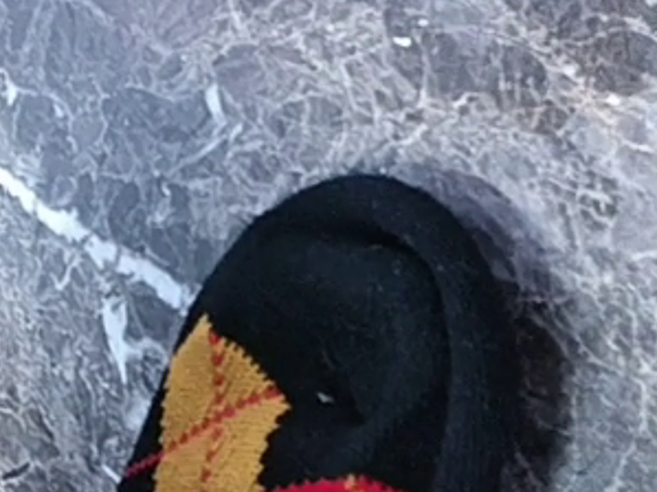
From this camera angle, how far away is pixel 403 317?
4.27 inches

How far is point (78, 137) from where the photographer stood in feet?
0.612

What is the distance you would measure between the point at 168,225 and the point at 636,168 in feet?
0.319

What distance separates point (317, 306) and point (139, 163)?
0.227ft

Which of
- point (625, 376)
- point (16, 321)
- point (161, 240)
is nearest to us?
point (625, 376)

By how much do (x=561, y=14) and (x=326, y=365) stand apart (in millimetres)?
67

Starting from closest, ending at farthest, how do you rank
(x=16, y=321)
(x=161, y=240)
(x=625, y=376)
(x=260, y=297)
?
(x=625, y=376)
(x=260, y=297)
(x=161, y=240)
(x=16, y=321)

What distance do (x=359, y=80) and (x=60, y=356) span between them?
102mm

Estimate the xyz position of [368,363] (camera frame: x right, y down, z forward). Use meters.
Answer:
(0.006, 0.018, 0.114)

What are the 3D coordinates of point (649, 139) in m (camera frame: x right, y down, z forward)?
(0.045, -0.016, 0.100)

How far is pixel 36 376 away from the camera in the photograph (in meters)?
0.184

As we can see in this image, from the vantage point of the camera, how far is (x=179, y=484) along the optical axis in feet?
0.444

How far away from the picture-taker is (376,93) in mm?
130

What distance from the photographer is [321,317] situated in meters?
0.120

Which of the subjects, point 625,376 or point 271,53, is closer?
point 625,376

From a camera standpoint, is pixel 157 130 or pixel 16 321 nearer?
pixel 157 130

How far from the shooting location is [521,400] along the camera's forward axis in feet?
0.347

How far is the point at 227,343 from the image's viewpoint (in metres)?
0.133

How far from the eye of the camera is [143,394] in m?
0.156

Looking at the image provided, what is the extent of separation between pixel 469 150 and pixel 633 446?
5.2 centimetres

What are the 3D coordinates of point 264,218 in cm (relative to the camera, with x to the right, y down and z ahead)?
(-1.1, -0.5, 13.3)

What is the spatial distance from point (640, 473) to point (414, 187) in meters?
0.054
